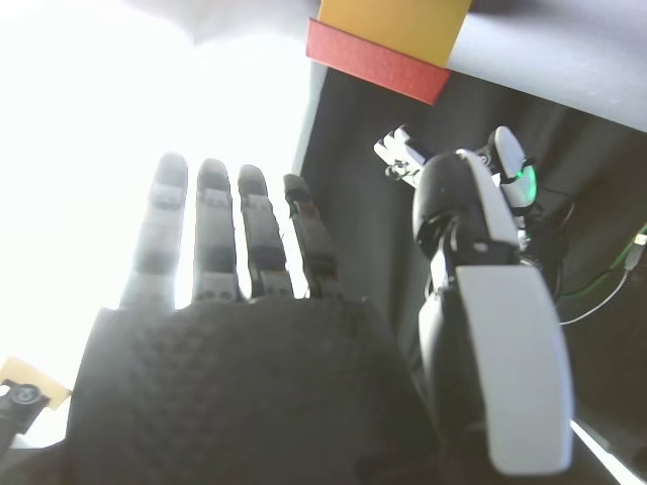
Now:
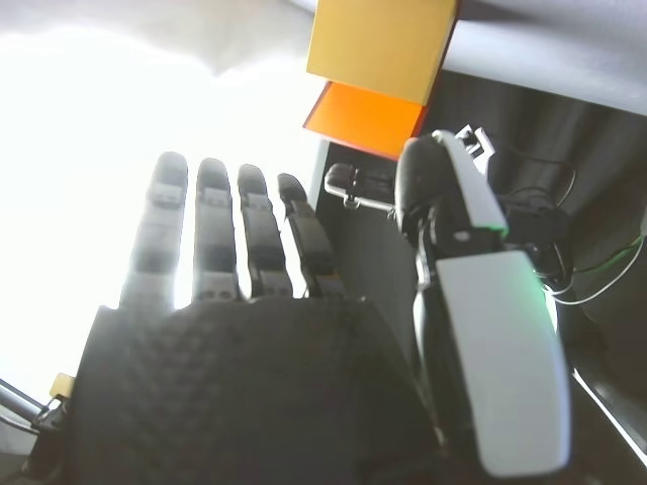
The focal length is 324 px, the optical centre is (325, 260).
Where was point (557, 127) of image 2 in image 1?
[536, 130]
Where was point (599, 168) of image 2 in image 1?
[573, 172]
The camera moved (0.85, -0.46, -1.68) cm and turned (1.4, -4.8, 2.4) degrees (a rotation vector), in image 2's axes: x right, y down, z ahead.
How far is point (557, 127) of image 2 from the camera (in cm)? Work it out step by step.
Same point in image 1: (536, 130)
Lens distortion: too large to triangulate
Estimated depth ≈ 75.4 cm
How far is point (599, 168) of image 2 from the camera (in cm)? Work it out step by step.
Same point in image 1: (573, 172)
Lens distortion: too large to triangulate
Estimated depth ≈ 72.7 cm
